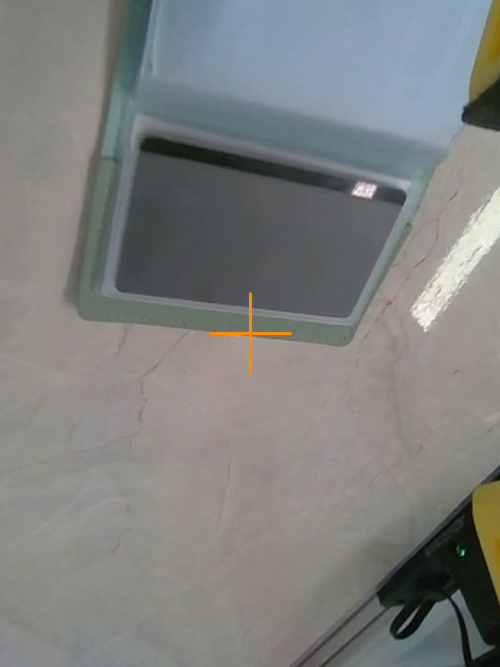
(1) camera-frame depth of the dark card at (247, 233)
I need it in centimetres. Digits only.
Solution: 18.1
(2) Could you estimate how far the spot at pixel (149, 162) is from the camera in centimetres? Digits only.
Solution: 16.1
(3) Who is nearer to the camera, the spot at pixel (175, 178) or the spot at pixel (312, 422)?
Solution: spot at pixel (175, 178)
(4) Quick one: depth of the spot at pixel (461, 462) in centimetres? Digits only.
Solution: 33.4
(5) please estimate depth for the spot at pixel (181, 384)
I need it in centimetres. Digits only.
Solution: 23.5
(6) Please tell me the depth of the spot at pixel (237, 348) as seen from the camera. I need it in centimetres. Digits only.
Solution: 22.6
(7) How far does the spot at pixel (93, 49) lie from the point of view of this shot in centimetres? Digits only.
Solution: 14.3
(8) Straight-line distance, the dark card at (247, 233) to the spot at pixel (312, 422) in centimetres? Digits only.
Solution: 12.2
